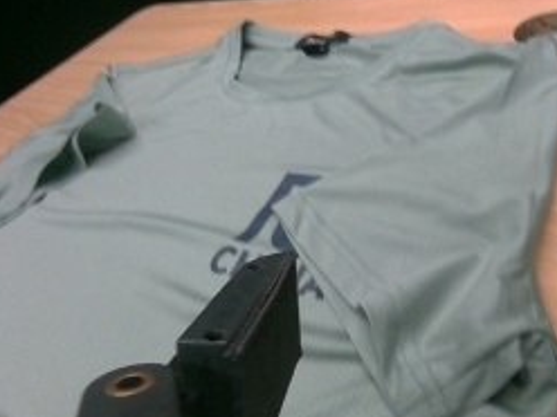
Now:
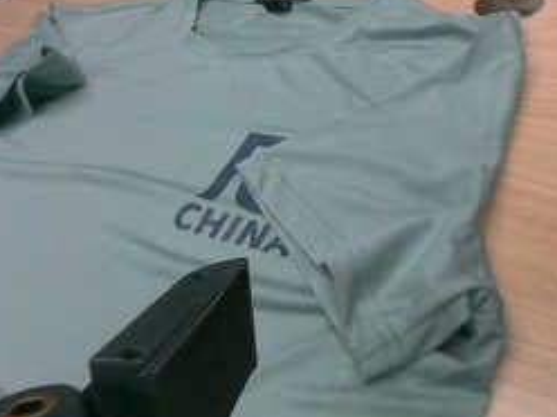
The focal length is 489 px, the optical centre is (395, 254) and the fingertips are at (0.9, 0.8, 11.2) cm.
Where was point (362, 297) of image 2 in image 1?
[402, 342]
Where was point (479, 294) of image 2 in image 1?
[533, 338]
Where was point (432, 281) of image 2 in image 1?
[479, 323]
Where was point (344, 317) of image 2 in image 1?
[382, 365]
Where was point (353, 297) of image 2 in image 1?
[392, 342]
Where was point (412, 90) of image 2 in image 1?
[451, 122]
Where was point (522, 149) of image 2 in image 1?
out of view
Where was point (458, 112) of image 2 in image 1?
[501, 140]
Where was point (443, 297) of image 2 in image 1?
[492, 341]
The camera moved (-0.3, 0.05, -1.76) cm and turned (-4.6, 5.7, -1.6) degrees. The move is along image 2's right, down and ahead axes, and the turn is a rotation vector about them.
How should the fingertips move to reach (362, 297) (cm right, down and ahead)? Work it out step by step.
Match in image 1: (402, 342)
Lens distortion: small, but the parallax is too slight for a reliable depth
Depth: about 20.6 cm
Right of the camera = (x - centre x) * depth / focal length = (362 - 395) * 20.6 / 489 = -1.4 cm
Down from the camera = (y - centre y) * depth / focal length = (297 - 254) * 20.6 / 489 = 1.8 cm
Offset = (right, down, depth) - fingertips = (-1.4, 1.8, 20.6) - (0.9, 0.8, 11.2) = (-2.3, 1.0, 9.4) cm
Between the fingers? no
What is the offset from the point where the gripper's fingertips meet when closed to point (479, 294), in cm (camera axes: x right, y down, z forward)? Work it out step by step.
Match in image 1: (533, 338)
Lens distortion: small
Without the rotation = (533, 338) rotated by (4.6, -5.7, 1.6) degrees = (479, 300)
Shift in y = 300 - 294 = 6 px, too small to triangulate
Depth: about 18.8 cm
Right of the camera = (x - centre x) * depth / focal length = (479 - 395) * 18.8 / 489 = 3.2 cm
Down from the camera = (y - centre y) * depth / focal length = (294 - 254) * 18.8 / 489 = 1.5 cm
Offset = (right, down, depth) - fingertips = (3.2, 1.5, 18.8) - (0.9, 0.8, 11.2) = (2.3, 0.7, 7.6) cm
Between the fingers? no
